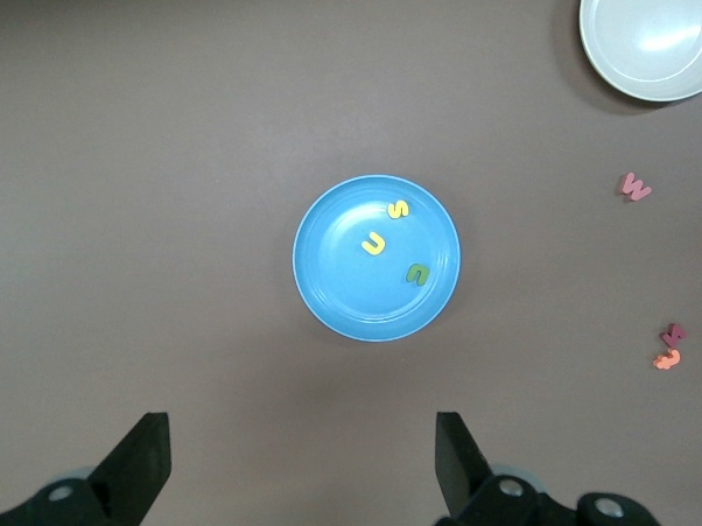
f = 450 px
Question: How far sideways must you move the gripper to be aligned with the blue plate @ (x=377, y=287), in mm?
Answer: Estimate: 64 millimetres right.

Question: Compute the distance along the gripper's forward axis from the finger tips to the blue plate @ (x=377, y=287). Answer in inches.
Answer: Close to 15.2 inches.

